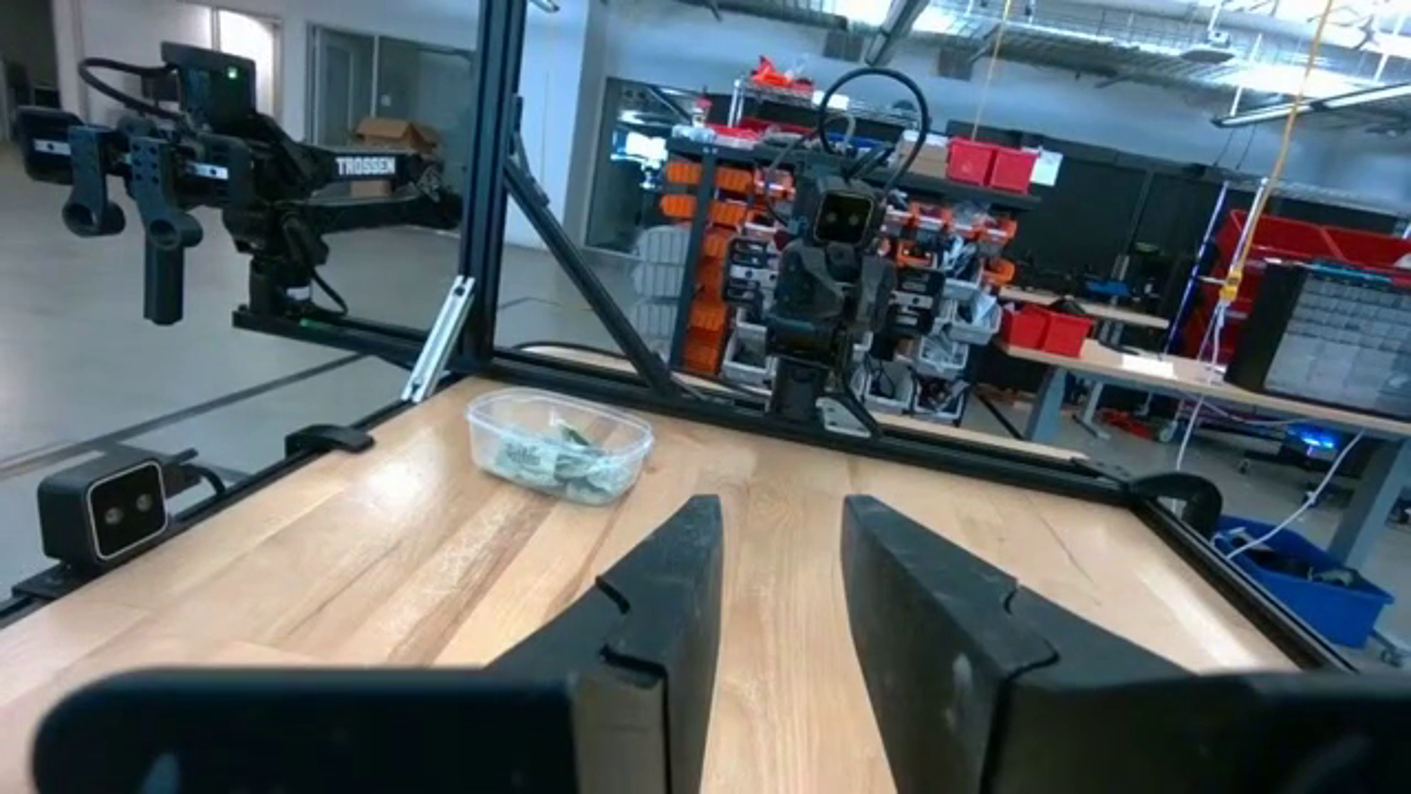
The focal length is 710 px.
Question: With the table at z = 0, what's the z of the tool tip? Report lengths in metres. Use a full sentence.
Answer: To bring its tips level with the table, the hand must descend 0.20 m.

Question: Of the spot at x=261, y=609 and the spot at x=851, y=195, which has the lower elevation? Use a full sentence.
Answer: Of the spot at x=261, y=609 and the spot at x=851, y=195, the spot at x=261, y=609 is lower.

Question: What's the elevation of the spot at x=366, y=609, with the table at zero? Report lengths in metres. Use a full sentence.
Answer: Relative to the table, the height of the spot at x=366, y=609 is 0.00 m.

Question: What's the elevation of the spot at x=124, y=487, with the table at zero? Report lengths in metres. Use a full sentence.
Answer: Measured up from the table, the spot at x=124, y=487 is at 0.04 m.

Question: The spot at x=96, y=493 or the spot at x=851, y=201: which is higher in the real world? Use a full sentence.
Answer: Of the spot at x=96, y=493 and the spot at x=851, y=201, the spot at x=851, y=201 is higher.

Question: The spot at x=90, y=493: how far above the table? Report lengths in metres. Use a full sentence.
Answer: Measured up from the table, the spot at x=90, y=493 is at 0.05 m.

